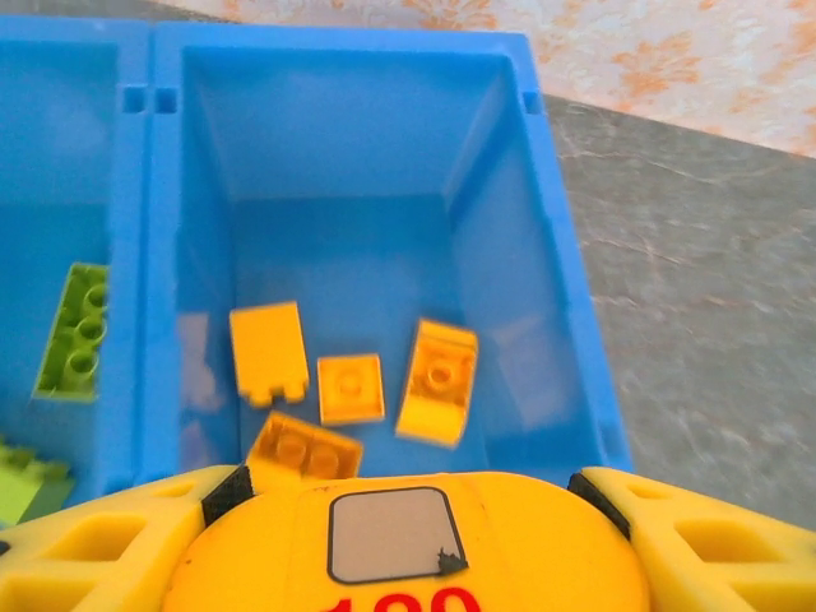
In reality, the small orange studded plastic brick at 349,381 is 0.032m wide.
